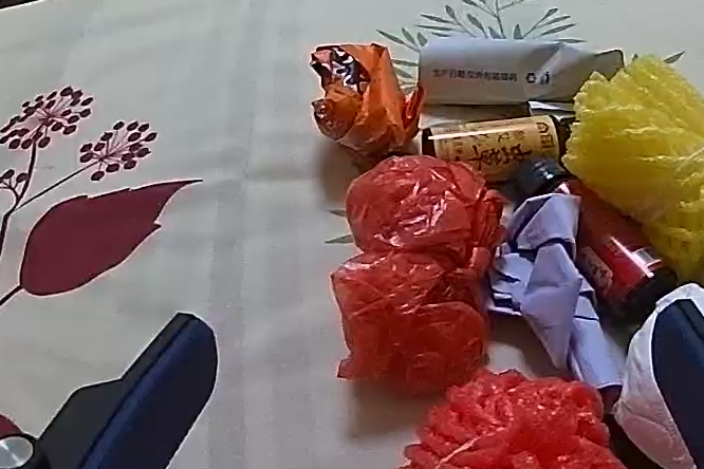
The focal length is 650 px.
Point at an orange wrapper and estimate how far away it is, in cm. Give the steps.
Location: (360, 110)
Edge pixels: (313, 103), (422, 101)
Span in pixels = sqrt((422 - 313)^2 + (103 - 101)^2) = 109 px
Real span: about 4.3 cm
Depth = focal length * real span / span in pixels = 650 * 4.3 / 109 = 25.6 cm
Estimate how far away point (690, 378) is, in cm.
9.8
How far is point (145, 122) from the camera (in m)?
0.298
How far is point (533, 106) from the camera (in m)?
0.272
